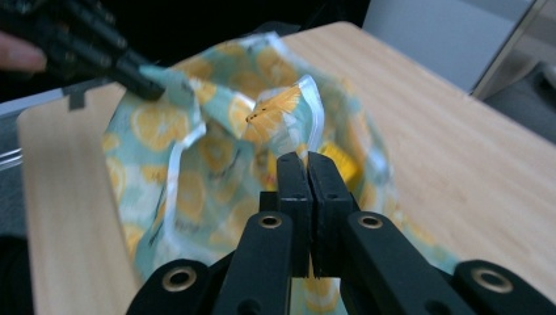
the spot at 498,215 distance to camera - 0.310 meters.
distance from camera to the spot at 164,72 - 0.237 meters.
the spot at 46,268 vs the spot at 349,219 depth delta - 0.182 meters.
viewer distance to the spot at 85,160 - 0.331 meters.
